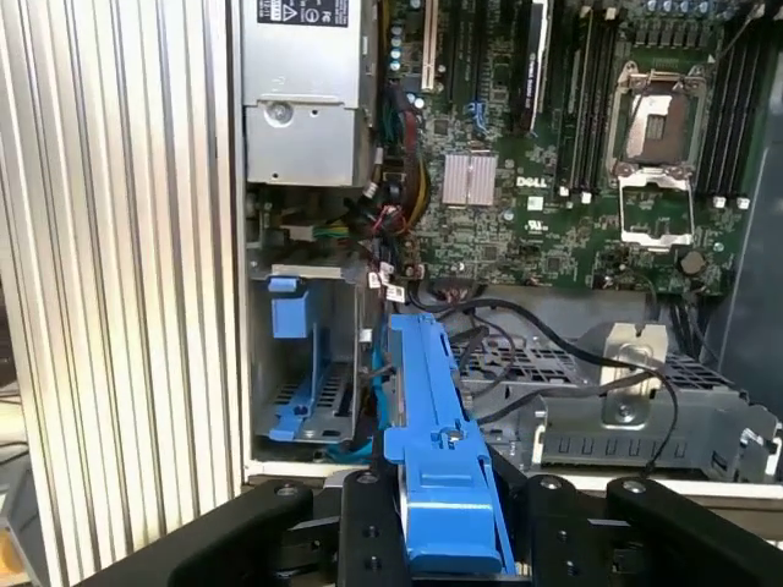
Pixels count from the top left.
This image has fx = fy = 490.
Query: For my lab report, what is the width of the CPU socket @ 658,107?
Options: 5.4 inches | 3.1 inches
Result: 3.1 inches
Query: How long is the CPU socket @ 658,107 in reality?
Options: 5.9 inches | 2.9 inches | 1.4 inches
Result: 5.9 inches
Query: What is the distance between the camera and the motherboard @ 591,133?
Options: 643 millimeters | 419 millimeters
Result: 419 millimeters
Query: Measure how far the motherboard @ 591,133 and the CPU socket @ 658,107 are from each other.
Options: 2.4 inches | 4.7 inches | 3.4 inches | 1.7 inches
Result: 2.4 inches
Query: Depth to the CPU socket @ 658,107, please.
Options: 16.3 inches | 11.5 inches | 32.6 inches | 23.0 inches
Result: 16.3 inches
